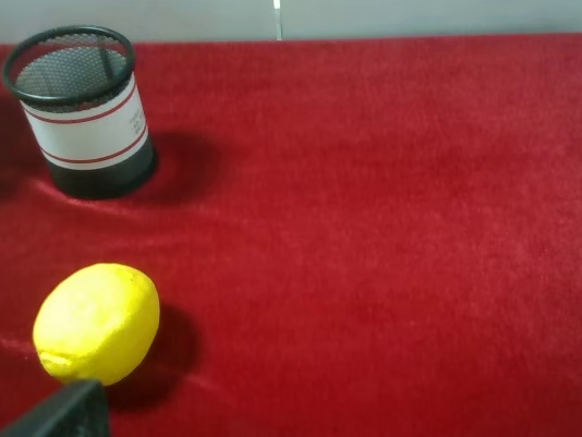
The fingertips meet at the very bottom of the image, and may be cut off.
- Along the approach axis only, how far from the fingertips to the lemon?
[A] 129 mm
[B] 231 mm
[C] 414 mm
[D] 742 mm
- B
- For the lemon, what's the left/right correction for the gripper?
[A] left by 138 mm
[B] right by 138 mm
- A
